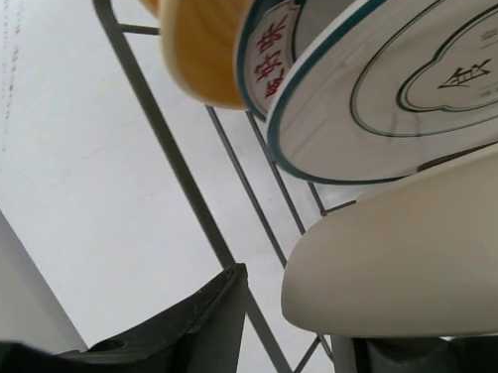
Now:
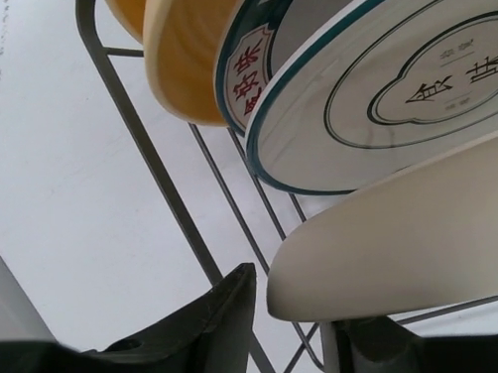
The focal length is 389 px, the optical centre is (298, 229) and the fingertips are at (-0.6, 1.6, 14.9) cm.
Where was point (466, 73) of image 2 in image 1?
out of view
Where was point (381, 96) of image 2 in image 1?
[413, 81]
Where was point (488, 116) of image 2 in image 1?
out of view
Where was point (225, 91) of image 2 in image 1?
[246, 71]
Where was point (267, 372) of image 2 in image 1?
[280, 365]
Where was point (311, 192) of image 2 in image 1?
[330, 182]
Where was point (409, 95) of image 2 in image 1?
[442, 80]
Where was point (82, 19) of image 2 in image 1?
out of view
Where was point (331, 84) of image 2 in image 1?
[361, 66]
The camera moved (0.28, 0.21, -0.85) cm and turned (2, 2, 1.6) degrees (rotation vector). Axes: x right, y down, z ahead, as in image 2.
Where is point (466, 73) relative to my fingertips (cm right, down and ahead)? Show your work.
Same point in image 1: out of view, so can't triangulate
Depth by eye ≈ 15.5 cm
Right of the camera = (x - centre x) × depth / focal length = (466 - 298) × 15.5 / 389 = 6.7 cm
Down from the camera = (y - centre y) × depth / focal length = (73 - 229) × 15.5 / 389 = -6.2 cm
From the fingertips = (right, down, depth) - fingertips = (6.7, -6.2, 15.5) - (-0.6, 1.6, 14.9) = (7.3, -7.8, 0.6) cm
Between the fingers? no
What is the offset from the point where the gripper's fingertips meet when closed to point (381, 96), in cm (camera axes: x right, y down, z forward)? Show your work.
Same point in image 1: (413, 81)
Lens distortion: small
With the camera's turn undone = (413, 81) rotated by (-2, -2, -1.6) degrees = (393, 95)
Parallax in x = 393 - 381 = 12 px
Pixels from centre = 393 - 298 = 95 px
Depth = (focal length × move right - pixels from centre × move ahead) / parallax = (389 × 0.28 - 95 × (-0.85)) / 12 = (108.92 - (-80.75)) / 12 = 189.67 / 12 = 15.8 cm
Right of the camera = (x - centre x) × depth / focal length = (381 - 298) × 15.8 / 389 = 3.4 cm
Down from the camera = (y - centre y) × depth / focal length = (96 - 229) × 15.8 / 389 = -5.4 cm
From the fingertips = (right, down, depth) - fingertips = (3.4, -5.4, 15.8) - (-0.6, 1.6, 14.9) = (4.0, -7.0, 0.9) cm
Between the fingers? no
